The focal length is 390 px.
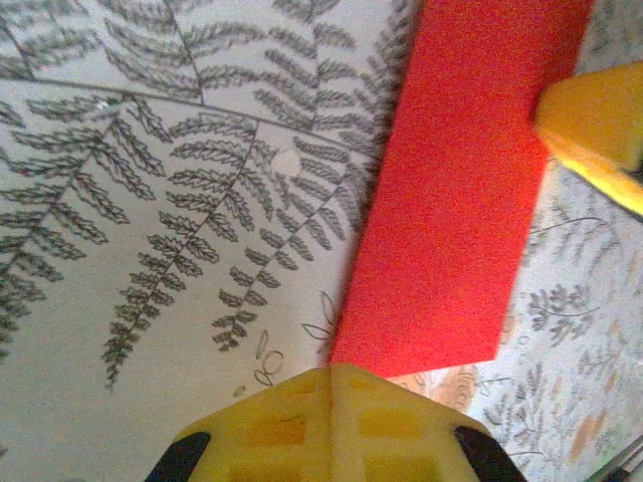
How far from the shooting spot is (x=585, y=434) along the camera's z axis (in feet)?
1.000

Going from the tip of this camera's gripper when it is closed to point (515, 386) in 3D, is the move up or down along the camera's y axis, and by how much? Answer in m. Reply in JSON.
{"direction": "down", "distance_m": 0.038}

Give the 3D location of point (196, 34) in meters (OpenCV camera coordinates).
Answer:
(-0.022, -0.036, 0.067)

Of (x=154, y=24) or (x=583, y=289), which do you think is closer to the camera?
(x=154, y=24)

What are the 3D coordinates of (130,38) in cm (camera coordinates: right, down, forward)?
(-3.1, -3.2, 6.2)

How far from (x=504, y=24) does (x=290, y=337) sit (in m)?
0.113

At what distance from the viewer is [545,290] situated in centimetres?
18.9

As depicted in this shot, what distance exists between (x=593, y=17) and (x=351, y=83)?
5.28 inches

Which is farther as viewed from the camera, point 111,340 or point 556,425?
point 556,425

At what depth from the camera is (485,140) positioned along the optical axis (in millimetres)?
128

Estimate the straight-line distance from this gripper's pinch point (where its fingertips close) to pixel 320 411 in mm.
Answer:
25

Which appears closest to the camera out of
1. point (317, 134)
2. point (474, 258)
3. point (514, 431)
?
point (317, 134)

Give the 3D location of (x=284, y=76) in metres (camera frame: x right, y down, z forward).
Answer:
(-0.008, -0.034, 0.080)

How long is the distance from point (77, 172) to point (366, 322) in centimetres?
7.8

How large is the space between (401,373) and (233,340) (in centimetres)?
6.4

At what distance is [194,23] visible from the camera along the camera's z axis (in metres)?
0.067

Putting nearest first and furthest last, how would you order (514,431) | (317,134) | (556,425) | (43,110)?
(43,110), (317,134), (514,431), (556,425)

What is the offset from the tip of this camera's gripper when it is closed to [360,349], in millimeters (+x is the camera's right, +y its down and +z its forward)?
(8, -3, 18)

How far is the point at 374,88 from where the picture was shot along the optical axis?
95 millimetres

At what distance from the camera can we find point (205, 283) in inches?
3.11

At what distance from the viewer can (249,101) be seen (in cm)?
7.6

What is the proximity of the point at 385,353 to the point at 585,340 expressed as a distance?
0.658 feet

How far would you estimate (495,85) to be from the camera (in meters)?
0.124

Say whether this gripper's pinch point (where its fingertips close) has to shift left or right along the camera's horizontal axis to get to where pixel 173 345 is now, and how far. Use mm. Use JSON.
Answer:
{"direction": "left", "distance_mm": 32}

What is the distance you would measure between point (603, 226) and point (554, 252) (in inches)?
2.47

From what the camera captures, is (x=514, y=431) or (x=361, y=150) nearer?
(x=361, y=150)

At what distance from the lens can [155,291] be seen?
0.073 m
